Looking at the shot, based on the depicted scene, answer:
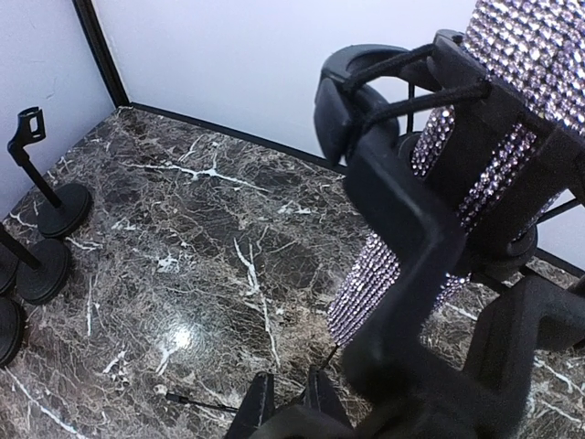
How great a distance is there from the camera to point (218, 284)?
1.188 ft

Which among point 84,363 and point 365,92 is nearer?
point 365,92

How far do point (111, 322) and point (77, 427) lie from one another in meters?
0.143

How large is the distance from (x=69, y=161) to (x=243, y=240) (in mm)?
429

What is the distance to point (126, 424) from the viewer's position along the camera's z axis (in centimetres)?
26.3

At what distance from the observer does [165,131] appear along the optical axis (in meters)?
0.546

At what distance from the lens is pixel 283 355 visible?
310 millimetres

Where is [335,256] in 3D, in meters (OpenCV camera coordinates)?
(0.062, 0.044, 0.377)

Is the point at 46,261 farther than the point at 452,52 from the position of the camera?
Yes

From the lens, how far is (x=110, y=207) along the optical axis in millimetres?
445

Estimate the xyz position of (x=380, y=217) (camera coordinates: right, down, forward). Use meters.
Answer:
(0.023, -0.001, 0.071)

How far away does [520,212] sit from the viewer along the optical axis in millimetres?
72

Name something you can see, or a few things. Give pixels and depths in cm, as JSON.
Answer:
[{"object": "microphone", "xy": [512, 137], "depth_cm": 6.2}]

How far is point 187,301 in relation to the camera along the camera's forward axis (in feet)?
1.151

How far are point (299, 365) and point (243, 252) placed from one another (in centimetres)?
15.3

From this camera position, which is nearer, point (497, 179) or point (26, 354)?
point (497, 179)

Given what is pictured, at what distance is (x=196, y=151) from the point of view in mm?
503

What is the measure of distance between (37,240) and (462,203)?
572 mm
